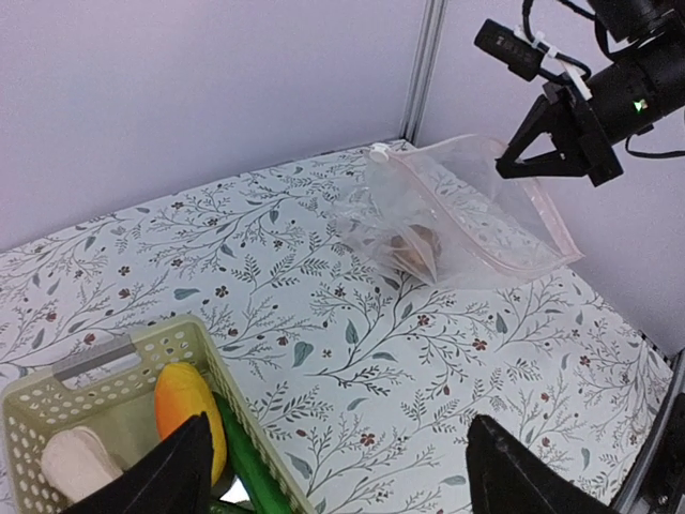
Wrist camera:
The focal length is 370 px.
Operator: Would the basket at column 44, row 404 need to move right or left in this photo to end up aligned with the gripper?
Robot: right
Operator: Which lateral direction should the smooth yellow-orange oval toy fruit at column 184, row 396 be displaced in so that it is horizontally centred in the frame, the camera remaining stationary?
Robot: right
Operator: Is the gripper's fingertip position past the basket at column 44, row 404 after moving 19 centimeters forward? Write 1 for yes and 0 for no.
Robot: 1
